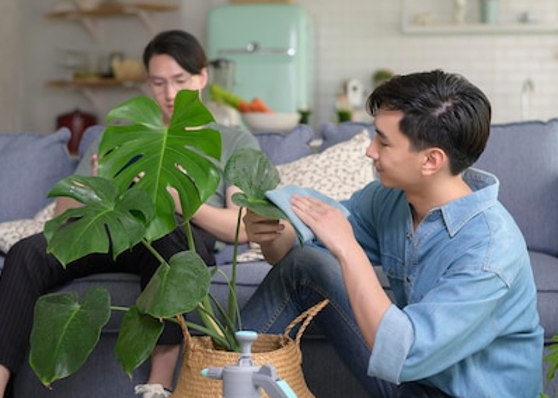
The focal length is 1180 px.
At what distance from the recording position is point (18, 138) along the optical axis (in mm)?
4015

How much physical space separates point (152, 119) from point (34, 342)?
1.83 ft

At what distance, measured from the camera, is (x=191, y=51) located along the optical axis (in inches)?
135

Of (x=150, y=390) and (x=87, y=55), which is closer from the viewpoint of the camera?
(x=150, y=390)

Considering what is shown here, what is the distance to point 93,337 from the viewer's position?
259 centimetres

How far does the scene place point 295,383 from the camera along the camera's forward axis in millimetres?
2619

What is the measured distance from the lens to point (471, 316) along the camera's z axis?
2464 mm

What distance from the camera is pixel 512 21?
779cm

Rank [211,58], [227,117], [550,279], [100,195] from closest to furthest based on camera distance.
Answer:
1. [100,195]
2. [550,279]
3. [227,117]
4. [211,58]

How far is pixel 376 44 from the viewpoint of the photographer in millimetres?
8030

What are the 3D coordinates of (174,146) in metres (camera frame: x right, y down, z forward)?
(-0.23, -0.11, 2.59)

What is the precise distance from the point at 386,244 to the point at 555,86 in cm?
529

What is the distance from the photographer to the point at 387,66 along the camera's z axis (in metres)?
8.02

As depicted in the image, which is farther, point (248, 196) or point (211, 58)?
point (211, 58)

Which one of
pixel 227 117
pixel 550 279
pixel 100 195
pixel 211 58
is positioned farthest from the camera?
pixel 211 58

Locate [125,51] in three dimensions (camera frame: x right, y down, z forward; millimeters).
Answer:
(-1063, -1026, 8261)

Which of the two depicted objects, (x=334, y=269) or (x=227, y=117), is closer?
(x=334, y=269)

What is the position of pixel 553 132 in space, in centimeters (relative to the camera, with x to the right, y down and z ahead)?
(88, -21, 374)

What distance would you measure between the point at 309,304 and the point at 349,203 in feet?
1.01

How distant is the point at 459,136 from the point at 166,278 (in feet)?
2.34

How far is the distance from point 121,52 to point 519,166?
502 cm

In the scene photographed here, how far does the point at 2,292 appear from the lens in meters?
3.08

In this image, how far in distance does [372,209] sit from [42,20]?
6016 millimetres
